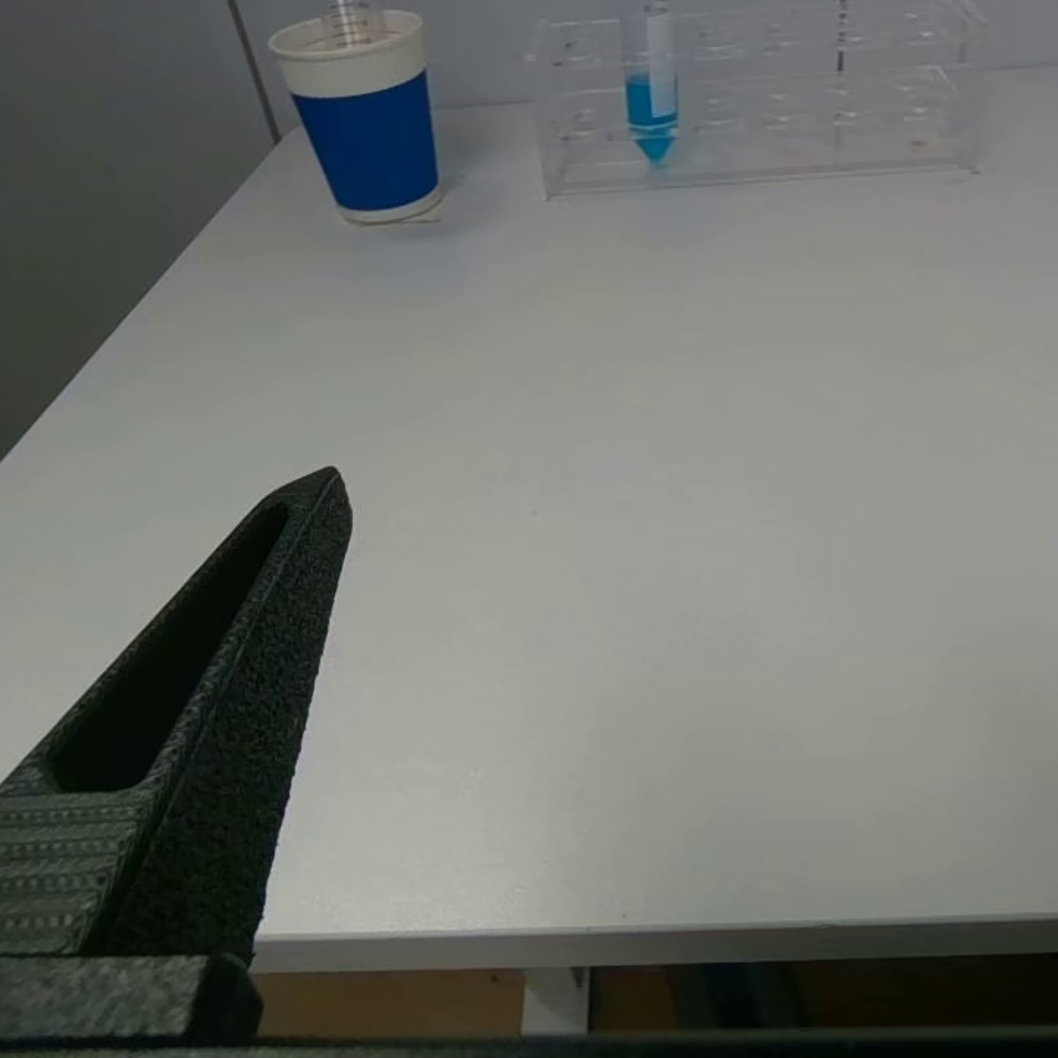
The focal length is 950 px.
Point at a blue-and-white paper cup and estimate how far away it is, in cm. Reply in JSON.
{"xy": [357, 85], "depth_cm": 46.4}
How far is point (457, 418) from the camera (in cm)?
37.3
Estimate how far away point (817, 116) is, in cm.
54.8
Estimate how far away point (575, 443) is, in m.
0.355
